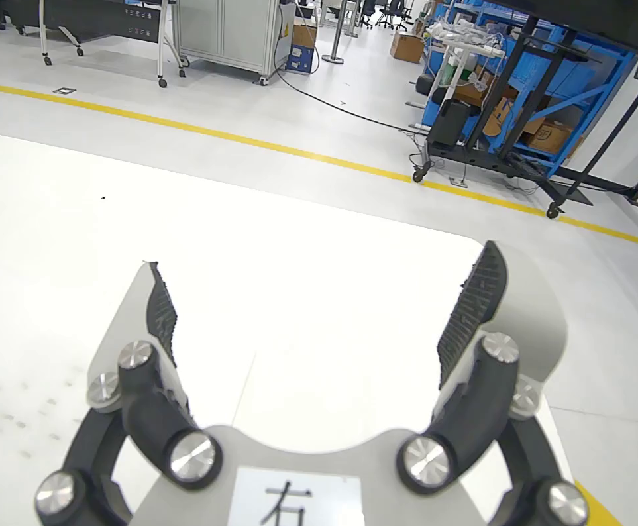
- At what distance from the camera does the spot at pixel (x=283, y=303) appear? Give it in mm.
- It's 354 mm away.
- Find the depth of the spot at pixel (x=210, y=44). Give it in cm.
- 275.2 cm, roughly.
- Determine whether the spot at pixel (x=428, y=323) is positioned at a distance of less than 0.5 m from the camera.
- Yes.
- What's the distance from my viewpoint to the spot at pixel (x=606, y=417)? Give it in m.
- 1.133 m, roughly.
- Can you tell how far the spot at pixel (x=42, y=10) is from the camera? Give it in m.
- Roughly 2.144 m.
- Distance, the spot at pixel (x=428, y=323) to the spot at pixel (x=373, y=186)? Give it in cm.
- roughly 172.9 cm
